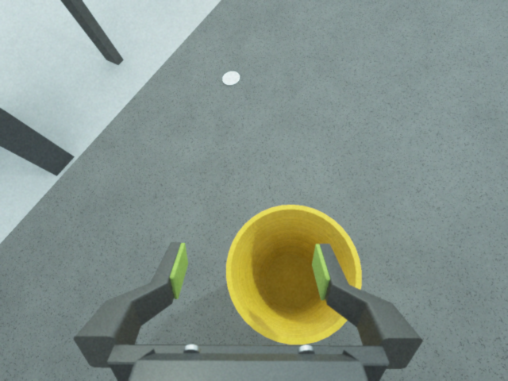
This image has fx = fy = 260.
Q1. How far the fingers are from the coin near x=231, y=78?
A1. 31.1 centimetres

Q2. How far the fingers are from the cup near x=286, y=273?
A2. 14.4 centimetres

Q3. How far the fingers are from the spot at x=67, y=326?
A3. 26.2 centimetres

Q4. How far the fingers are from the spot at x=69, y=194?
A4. 31.2 centimetres

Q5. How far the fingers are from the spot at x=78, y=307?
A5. 25.4 centimetres

